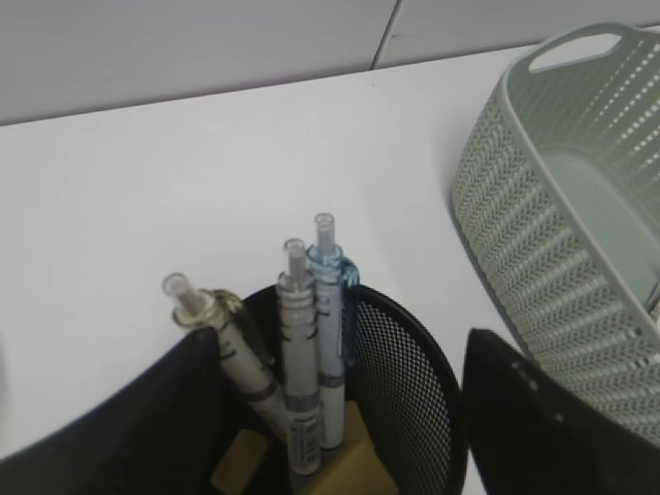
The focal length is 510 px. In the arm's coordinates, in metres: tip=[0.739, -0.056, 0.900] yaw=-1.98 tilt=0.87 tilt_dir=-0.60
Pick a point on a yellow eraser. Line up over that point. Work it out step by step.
Yellow eraser: pixel (243, 458)
Where the gripper would land: (307, 406)
Gap right in the image ≈ -0.015 m
Gap up in the image ≈ -0.013 m
Image right, in the arm's axes = (cos(yaw), sin(yaw)) = (cos(-1.98), sin(-1.98)) = (-0.398, -0.917)
Image up, in the arm's axes = (-sin(yaw), cos(yaw)) = (0.917, -0.398)
Move = gap right × image right + gap up × image up = -0.015 × (-0.398, -0.917) + (-0.013) × (0.917, -0.398) = (-0.006, 0.019) m
Target = tip + move = (0.739, -0.056) + (-0.006, 0.019) = (0.733, -0.037) m
Length of the move = √((-0.006)² + 0.019²) = 0.01992 m
Lined up before the move (within 0.02 m)? 0.01992 < 0.02, so yes
